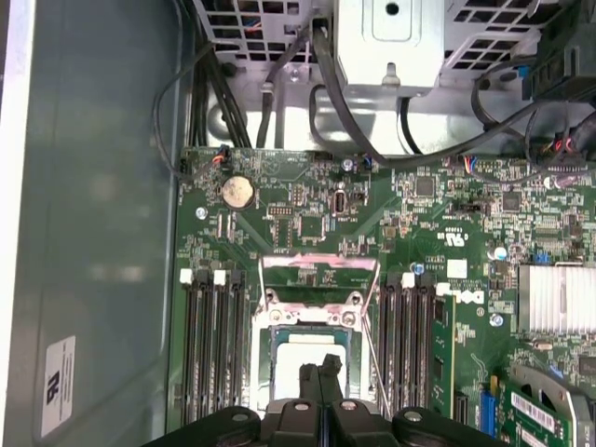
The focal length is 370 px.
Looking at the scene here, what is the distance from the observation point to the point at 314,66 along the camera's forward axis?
0.26 metres

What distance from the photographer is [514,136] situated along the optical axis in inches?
9.64

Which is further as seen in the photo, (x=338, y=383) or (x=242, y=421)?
(x=338, y=383)

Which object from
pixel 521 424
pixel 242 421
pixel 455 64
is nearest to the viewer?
pixel 242 421

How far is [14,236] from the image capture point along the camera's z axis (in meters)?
0.11

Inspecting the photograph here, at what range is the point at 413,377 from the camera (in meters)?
0.24

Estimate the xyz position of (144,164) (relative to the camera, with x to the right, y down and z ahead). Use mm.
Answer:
(-82, -35, 198)

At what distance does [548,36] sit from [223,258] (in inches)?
8.88

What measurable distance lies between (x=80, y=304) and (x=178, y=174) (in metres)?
0.10

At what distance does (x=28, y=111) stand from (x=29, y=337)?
70mm

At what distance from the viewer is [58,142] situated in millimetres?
125

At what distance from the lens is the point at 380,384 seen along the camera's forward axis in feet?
0.78

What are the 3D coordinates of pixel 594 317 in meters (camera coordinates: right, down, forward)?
(0.193, 0.057, 0.236)

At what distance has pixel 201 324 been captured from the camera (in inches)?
9.40

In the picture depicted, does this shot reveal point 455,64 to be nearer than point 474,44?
No

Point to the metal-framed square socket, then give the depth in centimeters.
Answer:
[261, 354], 23.9 centimeters

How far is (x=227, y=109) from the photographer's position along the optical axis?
257mm

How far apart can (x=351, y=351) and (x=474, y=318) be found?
85 mm
